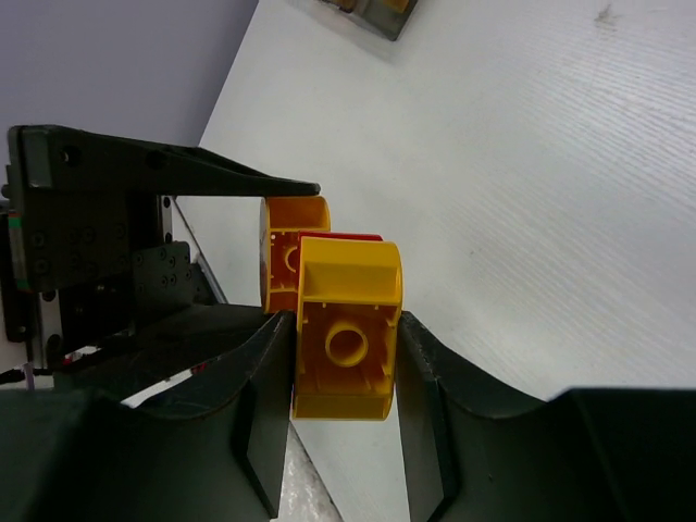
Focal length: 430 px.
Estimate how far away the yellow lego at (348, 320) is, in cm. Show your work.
Physical span ≈ 5.7 cm
Opposite edges: (344, 418), (352, 241)
Apparent span = √((352 - 344)² + (418 - 241)²) = 177 px
Distance from the camera = focal length · physical span / apparent span = 430 · 5.7 / 177 = 13.8 cm
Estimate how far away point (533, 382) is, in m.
0.283
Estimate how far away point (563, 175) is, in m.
0.285
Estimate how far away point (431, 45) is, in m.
0.378
